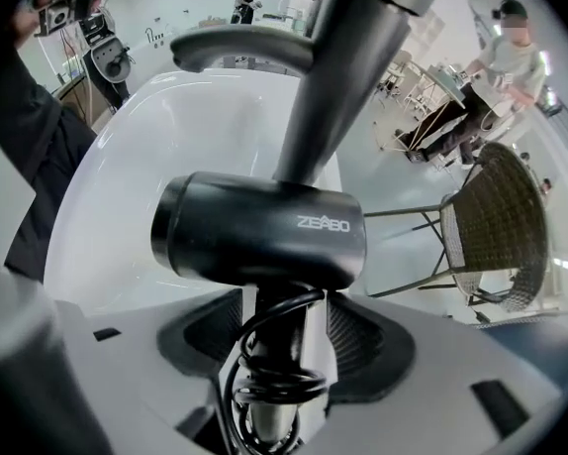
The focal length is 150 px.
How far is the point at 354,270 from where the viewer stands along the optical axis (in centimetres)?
9.5

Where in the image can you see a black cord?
(273,379)

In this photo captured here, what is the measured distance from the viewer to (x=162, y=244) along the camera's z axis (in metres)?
0.080

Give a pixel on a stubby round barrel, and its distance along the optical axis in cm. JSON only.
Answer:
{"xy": [263, 236], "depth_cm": 8.6}

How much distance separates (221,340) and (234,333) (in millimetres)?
18

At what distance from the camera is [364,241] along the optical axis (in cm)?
9.4

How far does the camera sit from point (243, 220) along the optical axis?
0.279 ft

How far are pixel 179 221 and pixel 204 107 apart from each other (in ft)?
0.798

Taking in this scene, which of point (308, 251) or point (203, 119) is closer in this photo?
point (308, 251)

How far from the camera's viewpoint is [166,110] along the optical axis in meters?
0.176

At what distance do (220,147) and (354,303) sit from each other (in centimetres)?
23.0

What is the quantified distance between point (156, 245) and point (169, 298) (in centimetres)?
8.0

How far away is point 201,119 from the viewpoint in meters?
0.188

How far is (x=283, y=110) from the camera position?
0.699ft

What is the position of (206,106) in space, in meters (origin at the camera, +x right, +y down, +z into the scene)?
(-0.135, -0.207, 0.195)

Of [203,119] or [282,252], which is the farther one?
[203,119]

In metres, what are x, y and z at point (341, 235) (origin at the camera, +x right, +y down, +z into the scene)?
(0.037, 0.005, 0.092)

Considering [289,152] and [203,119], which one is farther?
[203,119]

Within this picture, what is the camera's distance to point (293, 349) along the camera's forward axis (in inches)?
3.73
